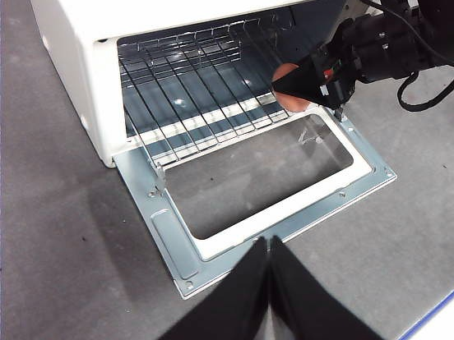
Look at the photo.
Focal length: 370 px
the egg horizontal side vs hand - Right
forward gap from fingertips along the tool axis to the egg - 0.32 metres
